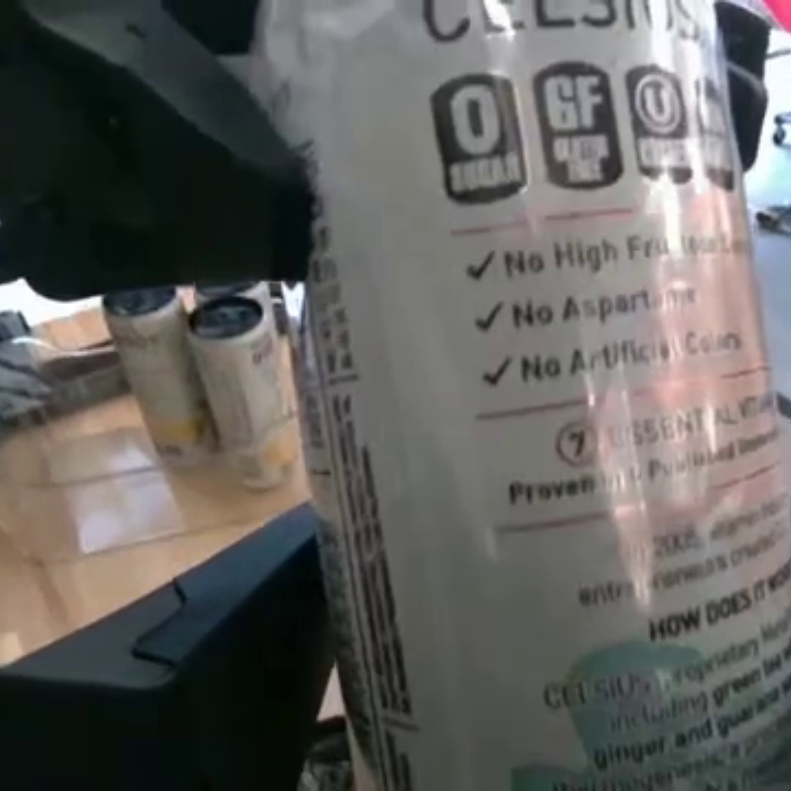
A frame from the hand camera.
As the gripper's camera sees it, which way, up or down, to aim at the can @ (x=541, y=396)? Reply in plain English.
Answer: Aiming the end effector at the can @ (x=541, y=396) requires, in the camera image, a move up.
